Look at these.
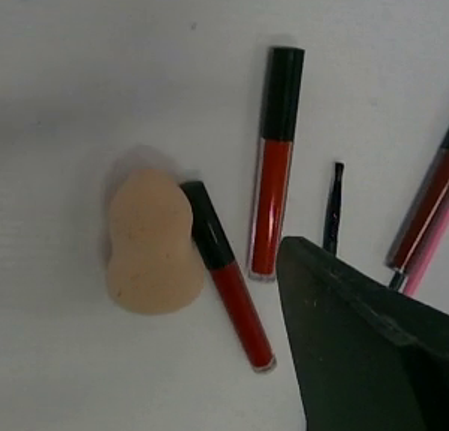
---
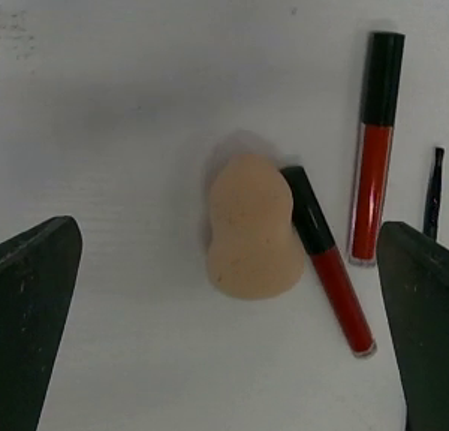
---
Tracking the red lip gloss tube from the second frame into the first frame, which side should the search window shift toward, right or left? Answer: left
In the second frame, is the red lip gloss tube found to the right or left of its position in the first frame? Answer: right
